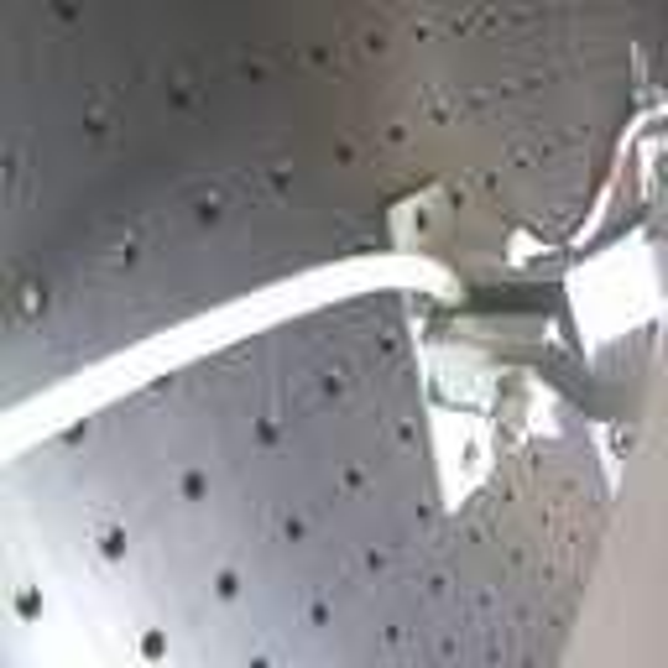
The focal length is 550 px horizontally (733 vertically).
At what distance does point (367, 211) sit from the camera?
0.560ft

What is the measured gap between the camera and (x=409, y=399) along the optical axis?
7.15 inches

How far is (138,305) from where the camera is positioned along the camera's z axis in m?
0.128

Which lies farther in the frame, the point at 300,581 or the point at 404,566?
the point at 404,566

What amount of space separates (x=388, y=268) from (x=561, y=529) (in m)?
0.166

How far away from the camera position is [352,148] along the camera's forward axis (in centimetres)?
16.7

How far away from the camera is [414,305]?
0.581 ft

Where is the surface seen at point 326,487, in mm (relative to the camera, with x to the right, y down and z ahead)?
(-1, 35, 161)

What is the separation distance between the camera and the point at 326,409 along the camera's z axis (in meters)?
0.161

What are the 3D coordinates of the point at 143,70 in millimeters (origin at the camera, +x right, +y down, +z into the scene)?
(-47, -50, 127)

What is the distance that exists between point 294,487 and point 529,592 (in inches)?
5.41

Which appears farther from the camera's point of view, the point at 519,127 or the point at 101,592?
the point at 519,127

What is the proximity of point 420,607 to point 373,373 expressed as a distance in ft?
0.224

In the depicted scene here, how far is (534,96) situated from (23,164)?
210 mm

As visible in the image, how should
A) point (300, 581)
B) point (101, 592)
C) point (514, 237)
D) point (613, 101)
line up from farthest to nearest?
1. point (613, 101)
2. point (514, 237)
3. point (300, 581)
4. point (101, 592)

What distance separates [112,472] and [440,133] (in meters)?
0.140

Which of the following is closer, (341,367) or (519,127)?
(341,367)

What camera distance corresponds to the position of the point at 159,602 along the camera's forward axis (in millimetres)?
129

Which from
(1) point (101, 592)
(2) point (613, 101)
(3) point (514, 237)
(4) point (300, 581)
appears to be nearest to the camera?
(1) point (101, 592)

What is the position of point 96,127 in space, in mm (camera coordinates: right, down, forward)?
(-58, -39, 126)

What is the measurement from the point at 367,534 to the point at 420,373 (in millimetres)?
44

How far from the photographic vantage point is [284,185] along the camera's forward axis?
0.155 meters

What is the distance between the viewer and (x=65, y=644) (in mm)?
115
